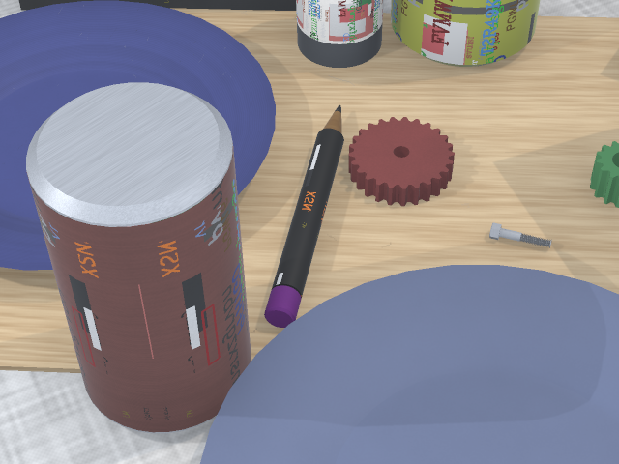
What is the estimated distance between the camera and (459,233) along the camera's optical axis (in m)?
0.499

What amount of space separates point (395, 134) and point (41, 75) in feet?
0.597

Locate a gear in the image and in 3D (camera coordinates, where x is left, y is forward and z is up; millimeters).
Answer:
(400, 160), at (-41, 515, 32)

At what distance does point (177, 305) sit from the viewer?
0.376 metres

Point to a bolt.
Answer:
(515, 236)

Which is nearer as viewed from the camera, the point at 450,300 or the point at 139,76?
the point at 450,300

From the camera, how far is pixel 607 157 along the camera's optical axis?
1.662 ft

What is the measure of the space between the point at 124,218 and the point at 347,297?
13.7 centimetres

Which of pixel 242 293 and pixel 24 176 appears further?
pixel 24 176

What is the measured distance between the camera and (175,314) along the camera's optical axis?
37.8cm

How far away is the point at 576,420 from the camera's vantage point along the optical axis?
428mm

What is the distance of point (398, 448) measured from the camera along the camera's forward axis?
1.380 ft

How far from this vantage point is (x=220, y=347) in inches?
15.97

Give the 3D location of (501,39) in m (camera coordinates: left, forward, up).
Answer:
(-0.095, 0.561, 0.095)

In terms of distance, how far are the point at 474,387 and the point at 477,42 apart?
19.5 centimetres

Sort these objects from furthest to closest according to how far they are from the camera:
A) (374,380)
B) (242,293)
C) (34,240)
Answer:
(34,240) → (374,380) → (242,293)

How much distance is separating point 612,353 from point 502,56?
18.8 cm

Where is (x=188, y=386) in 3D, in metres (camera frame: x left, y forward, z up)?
(0.043, 0.408, -0.055)

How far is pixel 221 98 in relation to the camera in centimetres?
54.7
